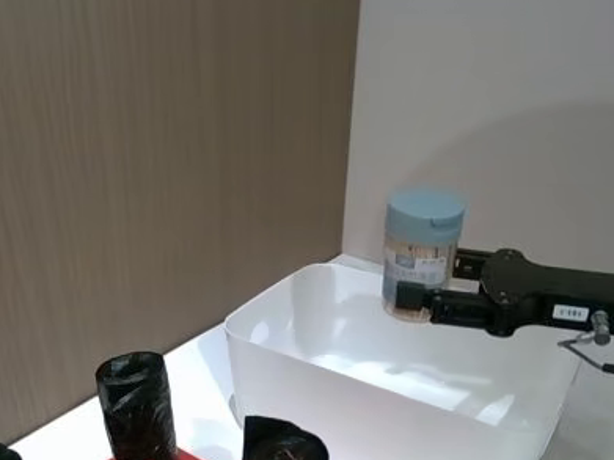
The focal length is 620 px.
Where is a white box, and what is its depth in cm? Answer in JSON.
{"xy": [427, 412], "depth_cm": 46.2}
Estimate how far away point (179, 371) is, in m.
0.700
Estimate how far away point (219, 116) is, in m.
0.688
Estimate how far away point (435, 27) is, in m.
0.798
